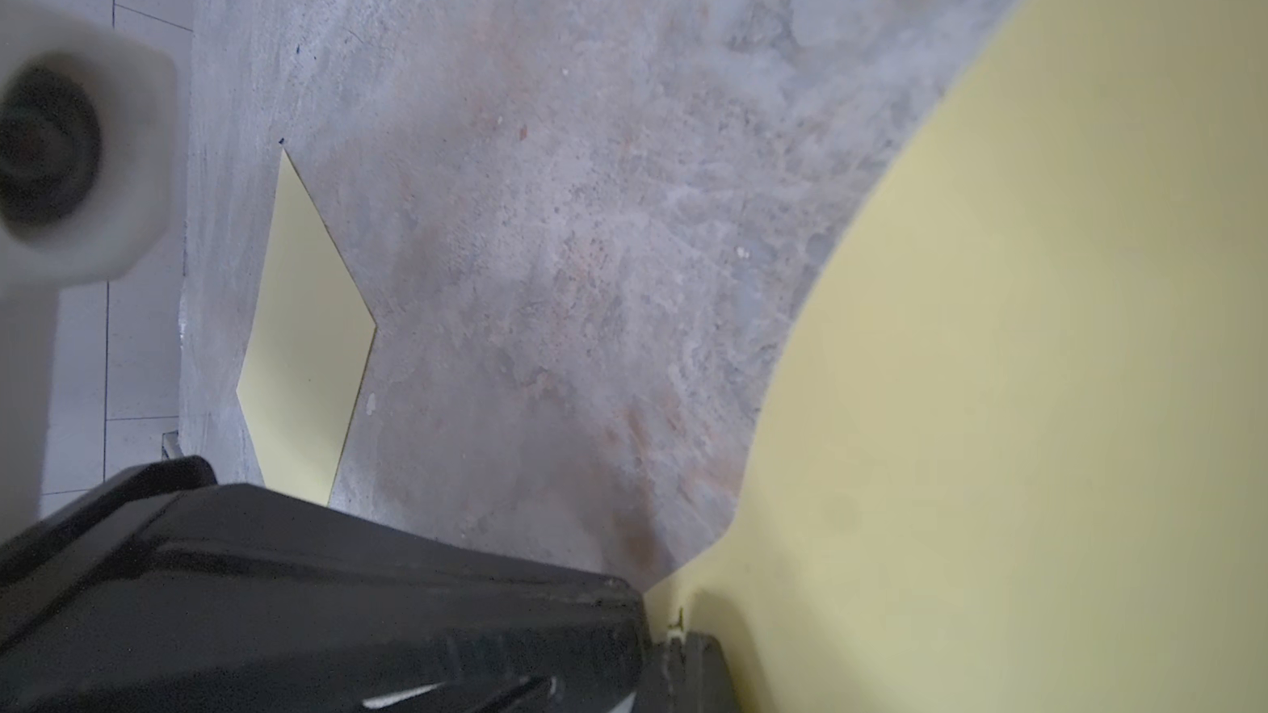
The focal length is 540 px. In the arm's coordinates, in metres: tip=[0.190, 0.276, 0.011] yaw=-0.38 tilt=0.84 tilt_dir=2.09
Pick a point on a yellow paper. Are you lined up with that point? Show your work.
Yellow paper: at (309, 346)
Spot straight below the gripper: (703, 650)
Offset right in the picture ≈ -0.226 m
Offset up in the picture ≈ 0.056 m
Picture right, in the arm's axes = (cos(yaw), sin(yaw)) = (cos(-0.38), sin(-0.38)) = (0.929, -0.371)
Picture up, in the arm's axes = (-sin(yaw), cos(yaw)) = (0.371, 0.929)
Move = offset right × picture right + offset up × picture up = -0.226 × (0.929, -0.371) + 0.056 × (0.371, 0.929) = (-0.189, 0.136) m
New position = tip + move = (0.190, 0.276) + (-0.189, 0.136) = (0.001, 0.412) m
Distance to move = √((-0.189)² + 0.136²) = 0.233 m
Lined up (within 0.02 m)? 0.233 ≥ 0.02, so no
